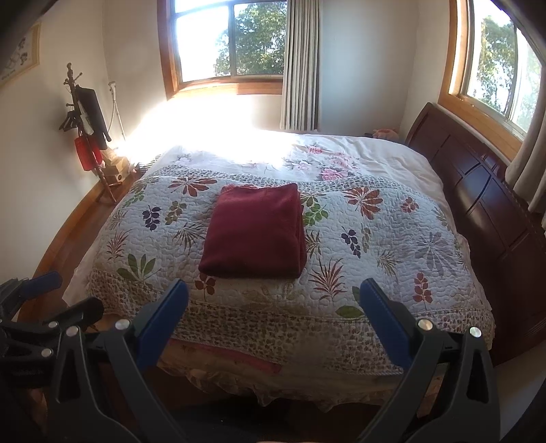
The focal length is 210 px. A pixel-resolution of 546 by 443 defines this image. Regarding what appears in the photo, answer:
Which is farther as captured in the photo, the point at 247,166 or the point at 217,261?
the point at 247,166

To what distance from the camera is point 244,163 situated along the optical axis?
122.1cm

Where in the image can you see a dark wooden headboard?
[485, 204]

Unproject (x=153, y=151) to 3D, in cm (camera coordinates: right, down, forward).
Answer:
(-162.3, -96.4, 234.8)

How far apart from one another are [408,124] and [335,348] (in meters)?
2.164

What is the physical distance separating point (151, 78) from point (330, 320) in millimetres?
2782

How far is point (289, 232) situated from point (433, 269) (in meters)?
0.456

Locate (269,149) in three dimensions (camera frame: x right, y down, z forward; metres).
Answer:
(-0.033, -0.501, 1.346)

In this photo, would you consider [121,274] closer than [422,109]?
Yes

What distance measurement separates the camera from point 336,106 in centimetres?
182.5

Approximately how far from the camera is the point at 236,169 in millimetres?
1169

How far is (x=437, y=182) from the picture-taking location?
0.953 m

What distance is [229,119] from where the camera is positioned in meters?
2.052

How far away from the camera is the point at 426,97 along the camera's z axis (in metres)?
1.229

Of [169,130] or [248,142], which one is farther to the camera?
[169,130]

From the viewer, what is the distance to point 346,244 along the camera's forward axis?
535 mm

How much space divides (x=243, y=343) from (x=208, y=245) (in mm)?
279

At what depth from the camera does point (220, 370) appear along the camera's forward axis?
0.566 m
